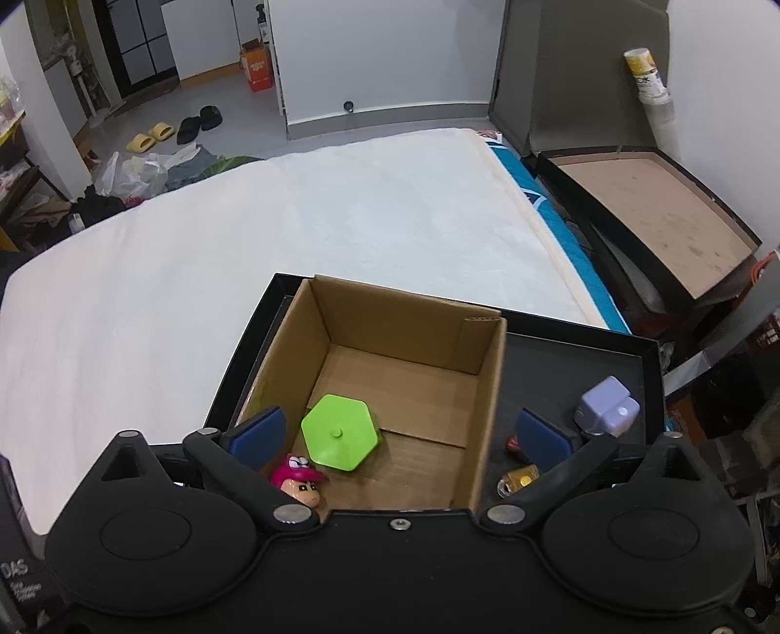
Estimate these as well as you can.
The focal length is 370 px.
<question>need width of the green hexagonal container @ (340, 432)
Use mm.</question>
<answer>The green hexagonal container @ (340, 432): about 52 millimetres.</answer>
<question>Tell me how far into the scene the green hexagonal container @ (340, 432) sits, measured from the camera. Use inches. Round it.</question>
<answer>It's roughly 10 inches from the lens.</answer>
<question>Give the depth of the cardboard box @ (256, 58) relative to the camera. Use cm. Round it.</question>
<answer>About 151 centimetres.</answer>
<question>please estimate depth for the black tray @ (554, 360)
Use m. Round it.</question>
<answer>I'd estimate 0.34 metres.</answer>
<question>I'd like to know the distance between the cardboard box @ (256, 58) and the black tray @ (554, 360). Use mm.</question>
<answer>Approximately 2142 millimetres.</answer>
